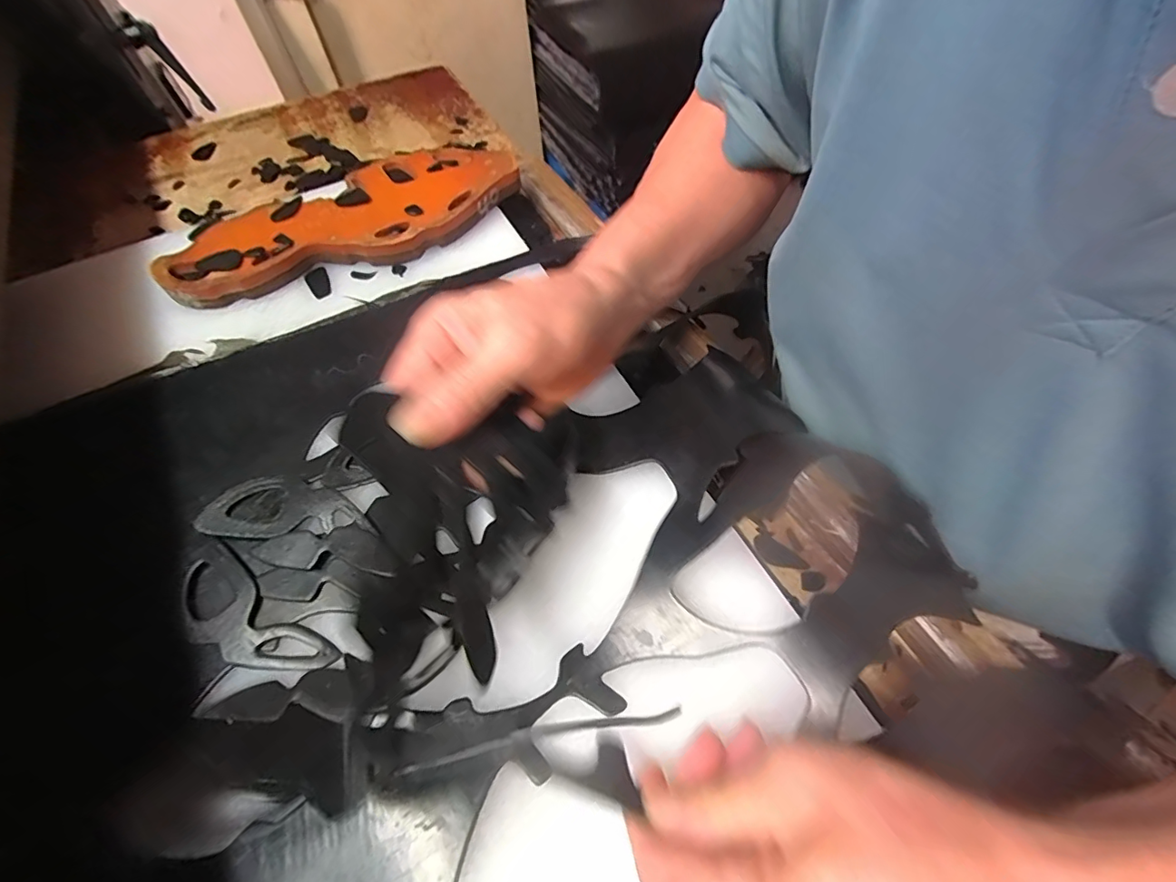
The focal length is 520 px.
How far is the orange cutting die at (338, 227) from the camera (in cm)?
44.7
